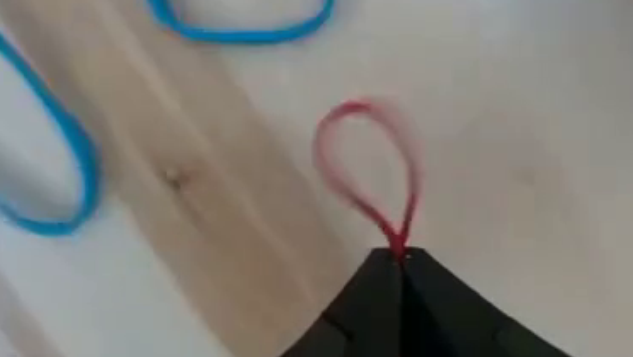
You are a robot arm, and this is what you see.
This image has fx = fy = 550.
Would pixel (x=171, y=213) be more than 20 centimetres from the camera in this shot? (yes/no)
No.

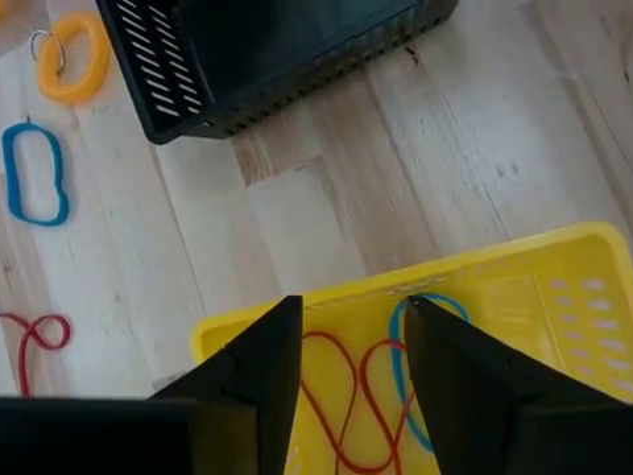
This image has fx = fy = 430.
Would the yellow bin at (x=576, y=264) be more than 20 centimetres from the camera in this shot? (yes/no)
No.

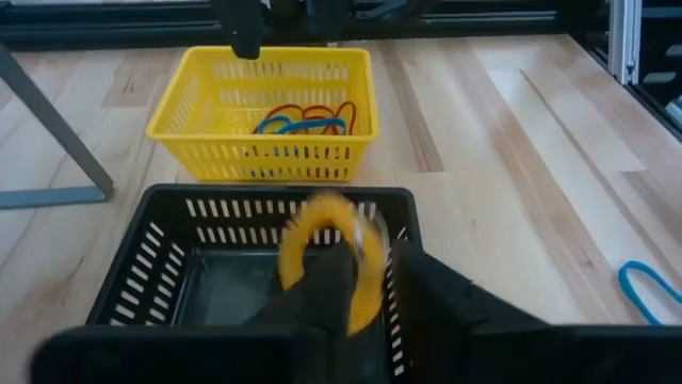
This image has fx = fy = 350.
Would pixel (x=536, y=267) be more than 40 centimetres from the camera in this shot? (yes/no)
No.

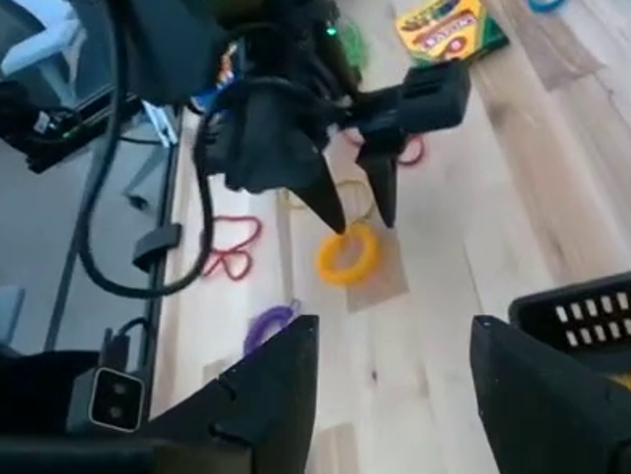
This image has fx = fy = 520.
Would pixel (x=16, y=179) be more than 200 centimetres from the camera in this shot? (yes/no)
Yes.

